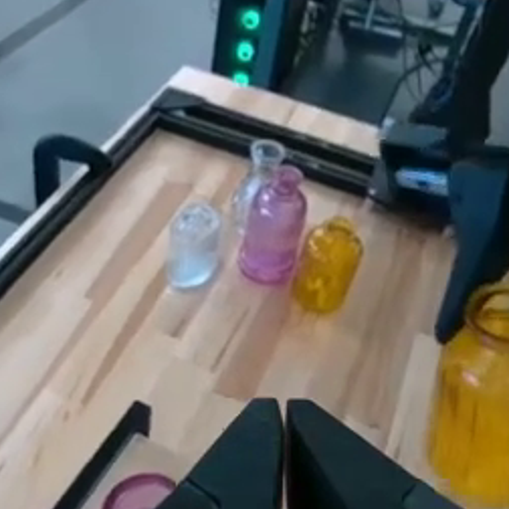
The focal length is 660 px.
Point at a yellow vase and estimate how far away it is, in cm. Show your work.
Position in the image: (334, 247)
Opposite edges: (312, 312), (343, 218)
Apparent size = √((343 - 312)² + (312 - 218)²) = 99 px
Real size ≈ 10.6 cm
Depth = focal length · real size / apparent size = 660 · 10.6 / 99 = 70.7 cm
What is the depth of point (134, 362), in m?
0.64
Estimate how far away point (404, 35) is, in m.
2.81
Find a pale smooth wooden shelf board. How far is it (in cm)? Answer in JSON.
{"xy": [91, 342], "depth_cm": 64.7}
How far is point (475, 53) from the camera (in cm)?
67.6
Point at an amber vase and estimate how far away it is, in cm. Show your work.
Position in the image: (499, 406)
Opposite edges: (495, 508), (503, 286)
Apparent size = √((503 - 495)² + (508 - 286)²) = 222 px
Real size ≈ 9.3 cm
Depth = focal length · real size / apparent size = 660 · 9.3 / 222 = 27.6 cm
